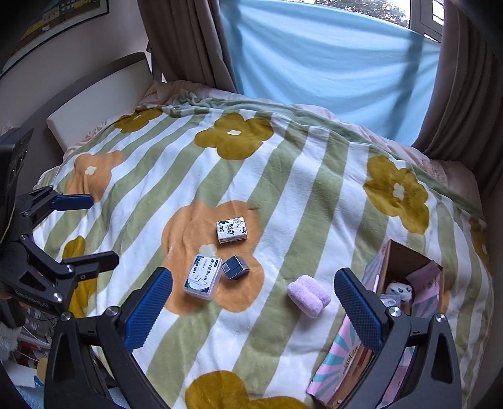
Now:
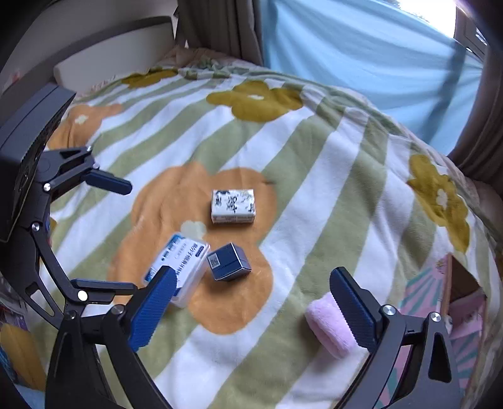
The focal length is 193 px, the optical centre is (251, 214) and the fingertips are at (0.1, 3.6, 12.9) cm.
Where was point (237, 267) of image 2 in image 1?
[240, 269]
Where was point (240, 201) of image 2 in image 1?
[236, 226]
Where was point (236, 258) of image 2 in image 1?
[239, 263]
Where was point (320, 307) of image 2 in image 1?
[294, 286]
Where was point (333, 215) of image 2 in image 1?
[300, 224]
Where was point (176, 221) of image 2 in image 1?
[195, 246]
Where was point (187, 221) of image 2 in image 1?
[203, 245]
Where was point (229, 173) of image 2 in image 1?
[224, 206]
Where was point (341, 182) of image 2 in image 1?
[306, 198]
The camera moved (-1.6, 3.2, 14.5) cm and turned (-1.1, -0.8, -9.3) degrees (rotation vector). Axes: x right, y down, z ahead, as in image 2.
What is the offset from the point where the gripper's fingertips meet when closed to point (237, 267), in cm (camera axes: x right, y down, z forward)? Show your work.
Same point in image 1: (240, 269)
Lens distortion: small
Corrected for the turn = (240, 269) rotated by (1.1, 0.8, 9.3) degrees = (234, 263)
Disparity in y = 263 − 267 = -4 px, too small to triangulate
Estimated depth ≈ 21.1 cm
Right of the camera ≈ -1.6 cm
Down from the camera ≈ 6.0 cm
Offset = (right, down, depth) − fingertips = (-1.6, 6.0, 21.1) − (0.1, 3.6, 12.9) = (-1.7, 2.4, 8.2) cm
Between the fingers? no
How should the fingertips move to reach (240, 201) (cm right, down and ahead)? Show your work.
Same point in image 1: (236, 226)
Lens distortion: small
Corrected for the turn = (236, 226) rotated by (1.1, 0.8, 9.3) degrees = (237, 220)
Disparity in y = 220 − 201 = 19 px
Pixels from centre = 220 − 214 = 6 px
Depth = (focal length × move down − pixels from centre × move ahead) / disparity = (193 × 3.2 − 6 × 14.5) / 19 = (617.6 − 87) / 19 = 530.6 / 19 = 27.9 cm
Right of the camera = (x − centre x) × depth / focal length = (240 − 251) × 27.9 / 193 = -1.6 cm
Down from the camera = (y − centre y) × depth / focal length = (201 − 214) × 27.9 / 193 = -1.9 cm
Offset = (right, down, depth) − fingertips = (-1.6, -1.9, 27.9) − (0.1, 3.6, 12.9) = (-1.7, -5.5, 15.0) cm
Between the fingers? no
